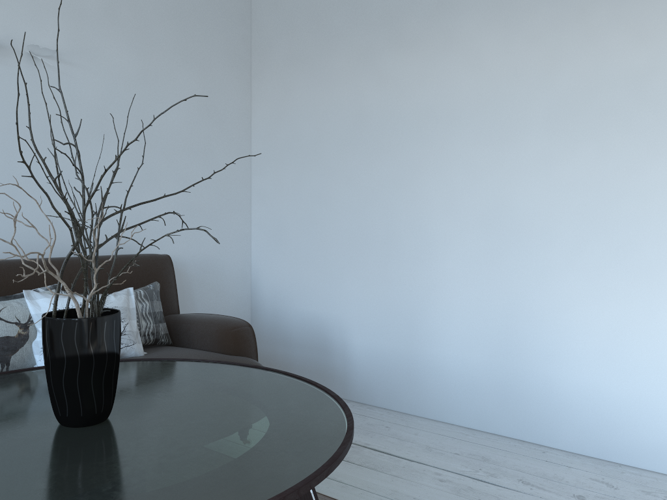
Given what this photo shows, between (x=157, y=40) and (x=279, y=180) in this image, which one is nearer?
(x=157, y=40)

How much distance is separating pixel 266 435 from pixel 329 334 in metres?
1.98

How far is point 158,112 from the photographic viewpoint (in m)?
3.07

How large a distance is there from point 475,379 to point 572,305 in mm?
595

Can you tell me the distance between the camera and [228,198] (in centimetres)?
350

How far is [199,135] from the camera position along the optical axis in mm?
3295

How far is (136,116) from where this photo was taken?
2.96 meters

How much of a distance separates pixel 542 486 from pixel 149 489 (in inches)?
65.9

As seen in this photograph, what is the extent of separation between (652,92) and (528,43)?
57 cm

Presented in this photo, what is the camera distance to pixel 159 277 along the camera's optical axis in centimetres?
281

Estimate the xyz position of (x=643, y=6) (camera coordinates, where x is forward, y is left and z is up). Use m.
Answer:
(2.30, -1.23, 1.01)

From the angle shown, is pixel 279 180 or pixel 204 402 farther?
pixel 279 180

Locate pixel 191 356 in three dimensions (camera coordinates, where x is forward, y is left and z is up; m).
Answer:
(2.34, 0.57, -0.39)

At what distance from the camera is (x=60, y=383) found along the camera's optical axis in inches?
53.1

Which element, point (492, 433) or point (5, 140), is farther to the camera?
point (492, 433)

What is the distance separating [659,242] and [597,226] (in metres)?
0.24

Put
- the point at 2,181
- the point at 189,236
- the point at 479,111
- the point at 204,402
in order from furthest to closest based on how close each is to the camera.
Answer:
the point at 189,236 > the point at 479,111 > the point at 2,181 > the point at 204,402

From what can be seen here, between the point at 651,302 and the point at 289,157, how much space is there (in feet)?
6.75

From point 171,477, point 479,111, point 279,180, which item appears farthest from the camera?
point 279,180

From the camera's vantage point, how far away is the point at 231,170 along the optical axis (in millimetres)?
3504

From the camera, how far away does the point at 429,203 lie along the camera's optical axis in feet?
9.51

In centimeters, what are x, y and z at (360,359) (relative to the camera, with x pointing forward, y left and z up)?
(320, -15, -55)

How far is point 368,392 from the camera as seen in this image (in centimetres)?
318
